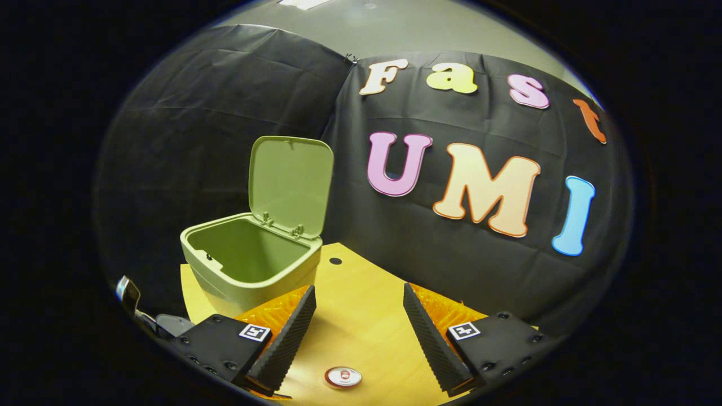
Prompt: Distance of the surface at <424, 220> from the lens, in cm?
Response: Roughly 62.8cm from the viewpoint.

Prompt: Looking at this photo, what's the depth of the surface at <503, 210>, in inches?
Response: That's 17.4in.

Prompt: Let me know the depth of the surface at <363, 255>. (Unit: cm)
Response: Looks like 83.9cm.

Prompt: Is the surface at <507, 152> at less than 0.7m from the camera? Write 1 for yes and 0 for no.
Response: 1

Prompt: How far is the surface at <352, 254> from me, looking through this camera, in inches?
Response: 33.3in.

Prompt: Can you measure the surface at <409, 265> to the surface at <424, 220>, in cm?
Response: Estimated: 20.3cm.

